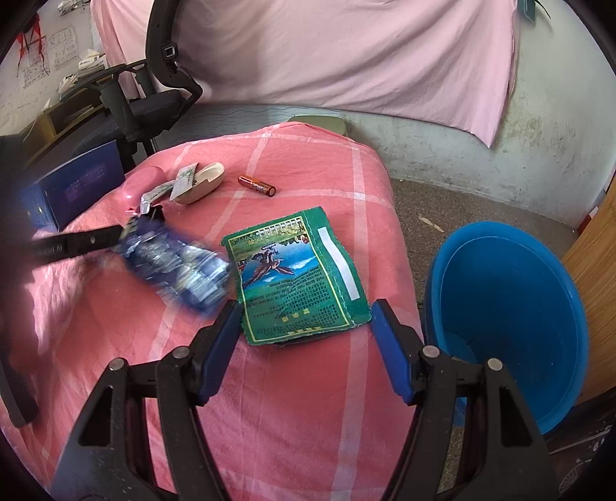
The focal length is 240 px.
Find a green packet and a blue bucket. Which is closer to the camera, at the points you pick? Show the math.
Green packet: pixel (298, 284), depth: about 12.2 cm
Blue bucket: pixel (501, 296), depth: about 27.0 cm
Depths: 12.2 < 27.0
Closer: green packet
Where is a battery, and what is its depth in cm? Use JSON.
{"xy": [246, 181], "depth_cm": 20.4}
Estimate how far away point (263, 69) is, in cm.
73.3
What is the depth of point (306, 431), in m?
0.078
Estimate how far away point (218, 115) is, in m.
0.958
